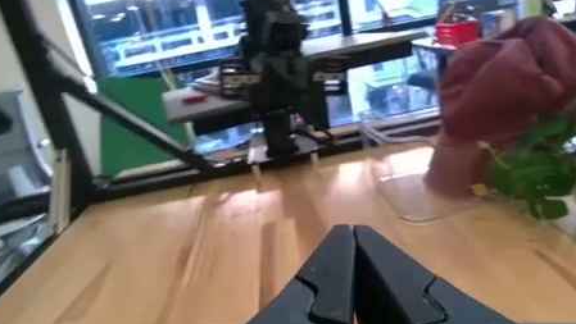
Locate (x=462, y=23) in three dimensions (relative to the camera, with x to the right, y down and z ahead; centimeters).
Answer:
(95.6, -75.7, 222.6)

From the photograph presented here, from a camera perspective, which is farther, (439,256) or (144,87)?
(144,87)

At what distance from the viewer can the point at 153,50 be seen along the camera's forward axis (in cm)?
364.1

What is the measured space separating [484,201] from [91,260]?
0.509 m

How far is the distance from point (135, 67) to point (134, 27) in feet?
1.064

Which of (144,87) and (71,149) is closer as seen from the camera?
(71,149)

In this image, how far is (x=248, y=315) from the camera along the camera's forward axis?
38.7 cm

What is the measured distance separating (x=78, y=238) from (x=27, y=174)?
7.537 ft

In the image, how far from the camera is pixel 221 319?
1.279 ft

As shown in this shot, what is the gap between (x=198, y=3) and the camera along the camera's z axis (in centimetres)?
357.5

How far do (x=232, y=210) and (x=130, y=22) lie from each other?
3436 mm

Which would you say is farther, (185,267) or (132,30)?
(132,30)

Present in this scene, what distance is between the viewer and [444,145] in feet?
1.702

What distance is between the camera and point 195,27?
11.860ft

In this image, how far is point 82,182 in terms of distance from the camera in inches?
30.31

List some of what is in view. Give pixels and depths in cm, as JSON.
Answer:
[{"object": "red hat", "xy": [512, 97], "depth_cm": 44.0}]

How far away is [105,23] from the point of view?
11.774 ft

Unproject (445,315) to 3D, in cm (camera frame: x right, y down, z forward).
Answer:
(2.3, 2.3, 5.9)
